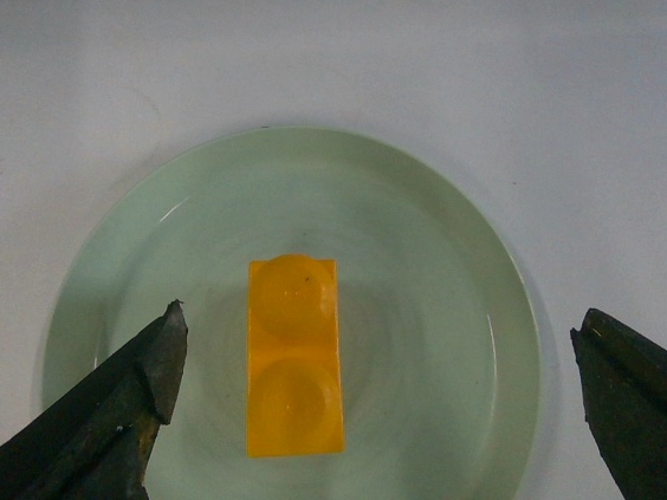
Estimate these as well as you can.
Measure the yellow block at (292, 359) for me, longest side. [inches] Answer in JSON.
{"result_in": 2.2}
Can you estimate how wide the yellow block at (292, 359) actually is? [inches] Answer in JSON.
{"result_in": 1.1}
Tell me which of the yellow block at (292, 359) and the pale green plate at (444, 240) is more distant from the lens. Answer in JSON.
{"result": "pale green plate"}
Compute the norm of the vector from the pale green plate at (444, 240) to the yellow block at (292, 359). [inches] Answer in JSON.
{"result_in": 3.6}
